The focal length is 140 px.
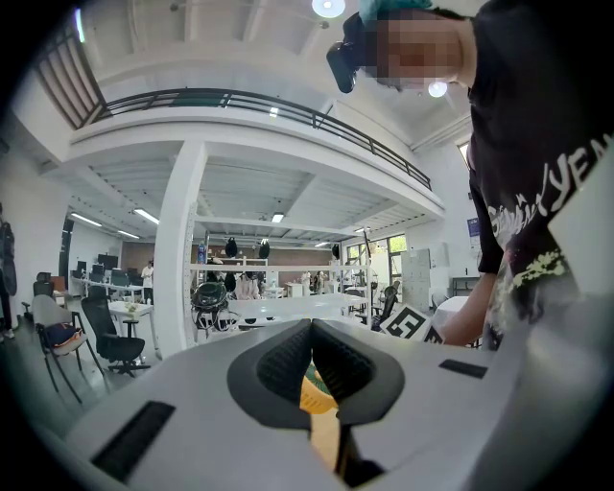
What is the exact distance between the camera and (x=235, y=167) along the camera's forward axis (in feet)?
6.244

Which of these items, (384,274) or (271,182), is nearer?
(271,182)

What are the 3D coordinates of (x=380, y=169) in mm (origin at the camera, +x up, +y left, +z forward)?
(1260, -1154, 2048)

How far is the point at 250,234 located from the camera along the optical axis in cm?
187.1

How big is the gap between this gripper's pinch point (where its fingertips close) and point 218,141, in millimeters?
1802

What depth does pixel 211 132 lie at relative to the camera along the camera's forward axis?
1.118 m

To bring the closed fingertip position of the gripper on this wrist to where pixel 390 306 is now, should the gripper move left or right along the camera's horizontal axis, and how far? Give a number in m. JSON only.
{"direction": "right", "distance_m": 1.254}

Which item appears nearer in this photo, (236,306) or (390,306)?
(236,306)

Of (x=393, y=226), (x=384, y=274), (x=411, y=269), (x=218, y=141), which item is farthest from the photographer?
(x=384, y=274)

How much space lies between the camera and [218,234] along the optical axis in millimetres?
1671

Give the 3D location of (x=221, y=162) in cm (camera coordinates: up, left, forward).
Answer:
(123.0, 127.8, 174.9)

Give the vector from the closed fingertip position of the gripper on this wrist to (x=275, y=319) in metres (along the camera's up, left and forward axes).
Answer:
(-1.006, 0.488, 1.833)

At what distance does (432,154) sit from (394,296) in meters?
4.795

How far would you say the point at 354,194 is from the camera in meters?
2.867

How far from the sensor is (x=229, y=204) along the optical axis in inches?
119.35

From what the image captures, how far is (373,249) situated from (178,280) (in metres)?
6.223

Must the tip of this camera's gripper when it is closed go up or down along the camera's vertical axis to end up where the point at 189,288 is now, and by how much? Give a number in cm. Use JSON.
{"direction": "down", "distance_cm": 29.7}

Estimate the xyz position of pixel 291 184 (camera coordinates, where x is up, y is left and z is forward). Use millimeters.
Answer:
(1131, 324, 2496)

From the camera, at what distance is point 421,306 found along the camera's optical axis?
3.415 meters

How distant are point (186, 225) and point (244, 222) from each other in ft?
1.726

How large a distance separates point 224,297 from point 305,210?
2.817 meters

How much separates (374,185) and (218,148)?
2.182m

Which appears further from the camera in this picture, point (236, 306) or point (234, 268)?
point (236, 306)

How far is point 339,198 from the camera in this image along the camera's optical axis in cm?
302.2

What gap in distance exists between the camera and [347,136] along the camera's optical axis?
2.253 meters

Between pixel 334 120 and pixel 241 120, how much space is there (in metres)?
1.767

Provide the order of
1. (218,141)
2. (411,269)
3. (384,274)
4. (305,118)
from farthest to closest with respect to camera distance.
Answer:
1. (384,274)
2. (411,269)
3. (305,118)
4. (218,141)
